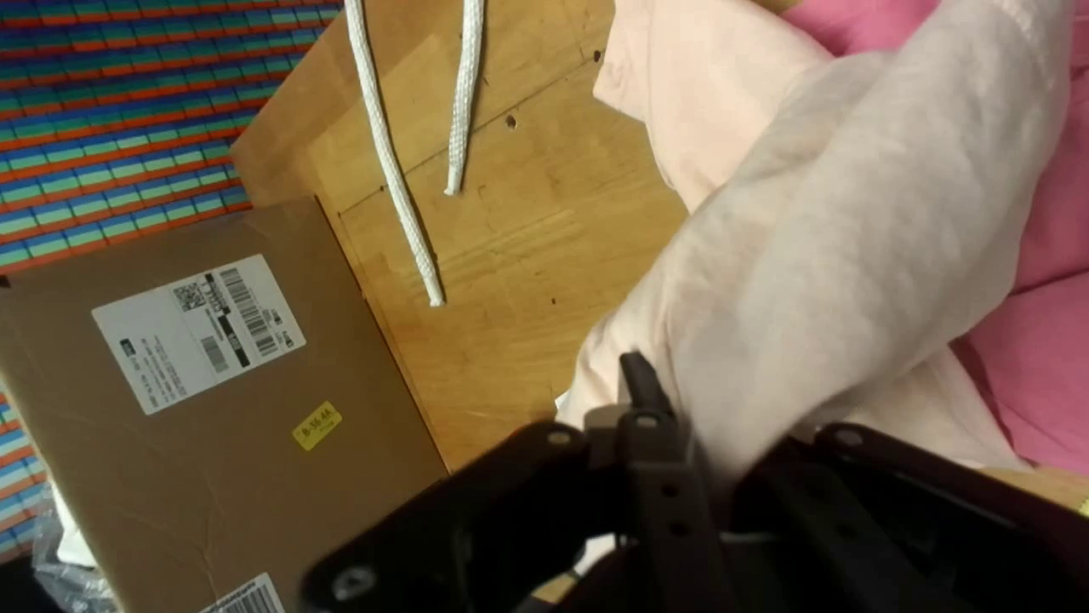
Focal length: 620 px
Measured across, the white paper tag located at (206,326) comes to 102 mm.
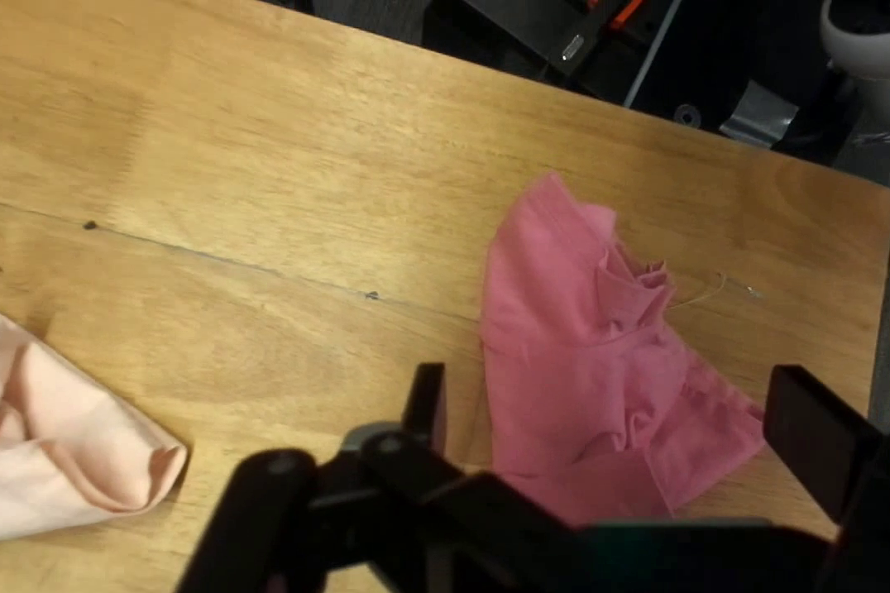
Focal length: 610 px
Measured across, the pink fabric shirt comes to 104 mm.
